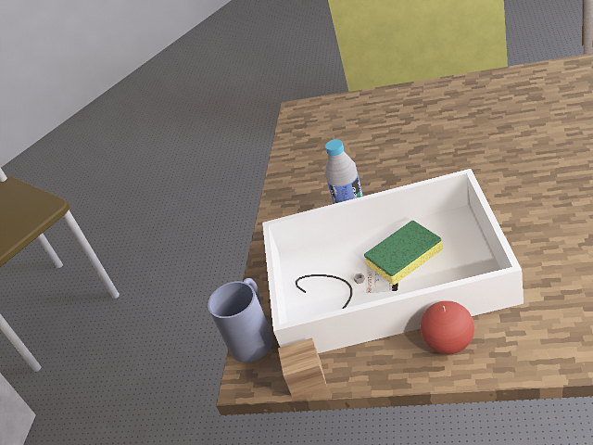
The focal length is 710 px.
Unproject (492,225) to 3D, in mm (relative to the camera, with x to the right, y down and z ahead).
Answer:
(312, 5, 1130)

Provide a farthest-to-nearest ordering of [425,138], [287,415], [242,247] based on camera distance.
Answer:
[242,247] → [287,415] → [425,138]

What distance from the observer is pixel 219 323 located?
42.89 inches

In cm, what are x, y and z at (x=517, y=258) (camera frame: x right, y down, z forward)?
(36.3, 5.9, 116.6)

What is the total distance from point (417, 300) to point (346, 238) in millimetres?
264

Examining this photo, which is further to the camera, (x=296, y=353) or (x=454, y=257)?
(x=454, y=257)

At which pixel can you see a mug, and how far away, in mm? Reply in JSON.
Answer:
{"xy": [244, 326], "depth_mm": 1089}

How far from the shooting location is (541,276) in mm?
1125

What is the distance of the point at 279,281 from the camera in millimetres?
1216

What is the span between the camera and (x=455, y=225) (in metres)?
1.254

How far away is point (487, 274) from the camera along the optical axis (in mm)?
1056

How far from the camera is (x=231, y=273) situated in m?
2.633

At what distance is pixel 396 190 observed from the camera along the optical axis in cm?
125.2

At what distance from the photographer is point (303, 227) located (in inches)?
50.41

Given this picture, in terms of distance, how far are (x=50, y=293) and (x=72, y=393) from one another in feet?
1.837

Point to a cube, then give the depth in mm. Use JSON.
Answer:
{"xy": [302, 367], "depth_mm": 1038}

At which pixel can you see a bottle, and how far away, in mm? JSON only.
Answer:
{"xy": [341, 173], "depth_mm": 1239}

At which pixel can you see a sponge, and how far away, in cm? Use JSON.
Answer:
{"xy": [403, 251], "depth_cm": 119.8}

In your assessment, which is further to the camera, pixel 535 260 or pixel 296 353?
pixel 535 260

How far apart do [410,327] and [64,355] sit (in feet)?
5.803

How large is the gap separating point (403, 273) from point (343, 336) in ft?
0.530
